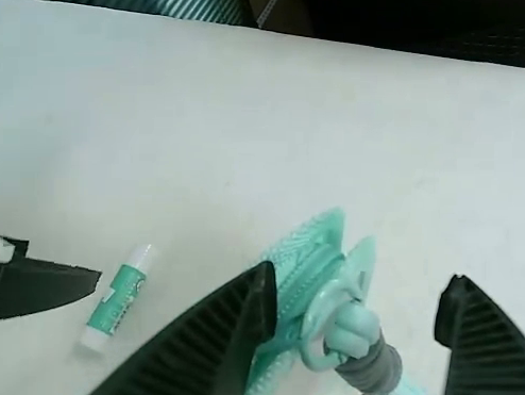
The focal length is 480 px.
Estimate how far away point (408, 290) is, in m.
0.296
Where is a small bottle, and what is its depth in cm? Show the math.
Pixel: (120, 294)
Opposite edges: (107, 289), (131, 303)
Size in the image = √((131 − 107)² + (303 − 289)²) = 28 px
True size ≈ 1.8 cm
Depth = focal length × true size ÷ size in the image = 480 × 1.8 ÷ 28 = 30.9 cm
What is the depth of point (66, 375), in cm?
30.6
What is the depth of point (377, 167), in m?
0.331
